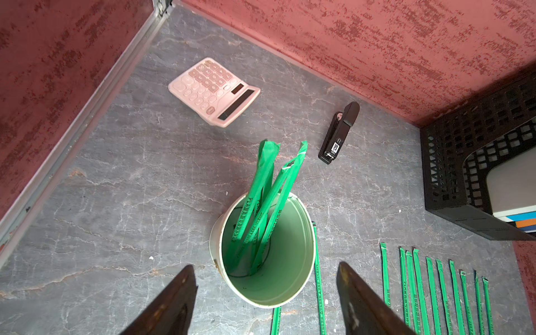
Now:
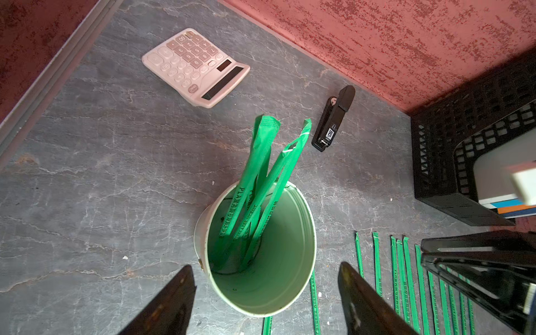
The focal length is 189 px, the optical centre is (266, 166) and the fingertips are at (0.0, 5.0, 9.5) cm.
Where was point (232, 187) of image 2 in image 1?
[242, 197]
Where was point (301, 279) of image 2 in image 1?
[301, 279]
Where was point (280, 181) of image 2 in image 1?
[283, 192]
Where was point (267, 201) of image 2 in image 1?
[273, 210]
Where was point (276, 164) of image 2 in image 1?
[278, 179]
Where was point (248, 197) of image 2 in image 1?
[256, 206]
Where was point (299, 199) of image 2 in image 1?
[300, 208]
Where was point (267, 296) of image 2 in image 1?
[272, 294]
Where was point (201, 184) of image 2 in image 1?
[216, 194]
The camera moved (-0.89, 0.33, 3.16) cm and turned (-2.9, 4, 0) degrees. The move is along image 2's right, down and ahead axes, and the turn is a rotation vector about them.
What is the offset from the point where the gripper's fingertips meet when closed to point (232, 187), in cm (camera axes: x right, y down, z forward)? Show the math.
Match in image 1: (242, 197)
Lens distortion: small
Without the rotation = (242, 197) rotated by (2.9, -4, 0) degrees = (229, 188)
Parallax in x = 229 - 232 = -3 px, too small to triangulate
Depth ≈ 16.1 cm
Right of the camera = (x - centre x) × depth / focal length = (232 - 266) × 16.1 / 189 = -2.9 cm
Down from the camera = (y - centre y) × depth / focal length = (187 - 166) × 16.1 / 189 = 1.8 cm
Offset = (right, down, depth) - fingertips = (-2.9, 1.8, 16.1) - (0.0, 5.0, 9.5) = (-2.9, -3.2, 6.6) cm
Would the fingertips close on that exact spot? no
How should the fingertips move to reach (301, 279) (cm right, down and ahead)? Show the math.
Match in image 1: (301, 279)
Lens distortion: small
Without the rotation = (301, 279) rotated by (2.9, -4, 0) degrees = (287, 265)
Parallax in x = 287 - 301 = -14 px
Pixels from centre = 287 - 266 = 21 px
Depth = (focal length × move right - pixels from centre × move ahead) / parallax = (189 × (-0.89) - 21 × 3.16) / (-14) = (-168.21 - 66.36) / (-14) = -234.57 / (-14) = 16.8 cm
Right of the camera ≈ 3.1 cm
Down from the camera ≈ 9.5 cm
Offset = (right, down, depth) - fingertips = (3.1, 9.5, 16.8) - (0.0, 5.0, 9.5) = (3.1, 4.5, 7.3) cm
Would the fingertips close on that exact spot? no
